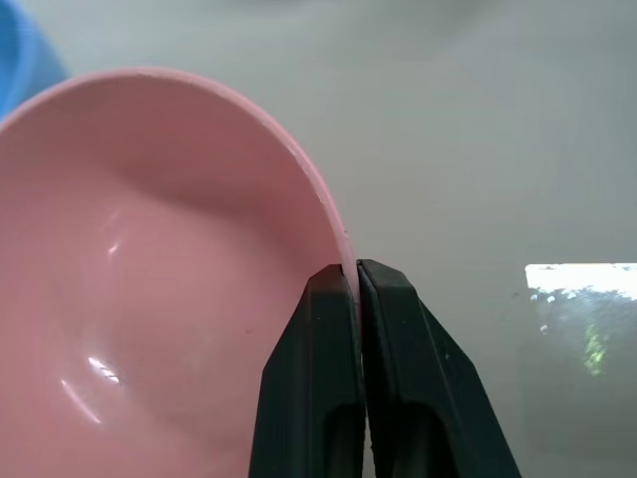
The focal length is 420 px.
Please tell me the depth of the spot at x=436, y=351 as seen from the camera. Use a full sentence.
The spot at x=436, y=351 appears at a camera distance of 0.065 m.
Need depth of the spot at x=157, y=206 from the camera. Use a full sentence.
The camera is separated from the spot at x=157, y=206 by 0.136 m.
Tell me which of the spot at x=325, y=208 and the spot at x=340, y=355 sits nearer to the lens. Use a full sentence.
Between the spot at x=340, y=355 and the spot at x=325, y=208, the nearer to the camera turns out to be the spot at x=340, y=355.
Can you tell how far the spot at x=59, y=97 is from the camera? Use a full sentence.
The spot at x=59, y=97 is at a depth of 0.105 m.
